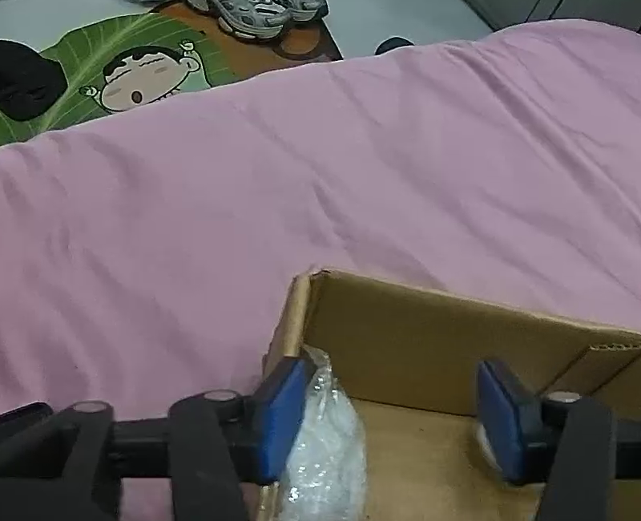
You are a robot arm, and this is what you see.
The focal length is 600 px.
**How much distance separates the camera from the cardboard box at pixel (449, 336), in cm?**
23.3 centimeters

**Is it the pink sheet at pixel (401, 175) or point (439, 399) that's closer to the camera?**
point (439, 399)

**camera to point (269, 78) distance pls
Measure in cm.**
39.9 centimeters

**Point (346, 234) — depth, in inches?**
13.2 inches

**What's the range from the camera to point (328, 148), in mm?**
370 millimeters

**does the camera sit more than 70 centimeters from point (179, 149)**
no

